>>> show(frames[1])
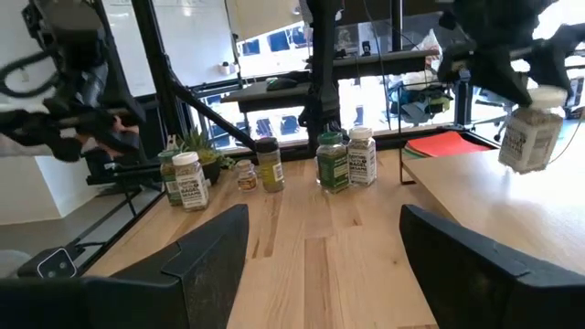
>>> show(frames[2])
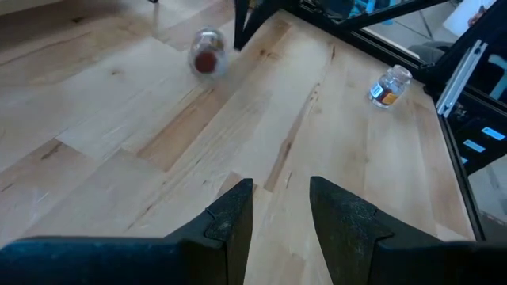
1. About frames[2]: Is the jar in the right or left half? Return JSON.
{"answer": "right"}
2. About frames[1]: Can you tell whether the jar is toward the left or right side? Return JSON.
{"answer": "left"}
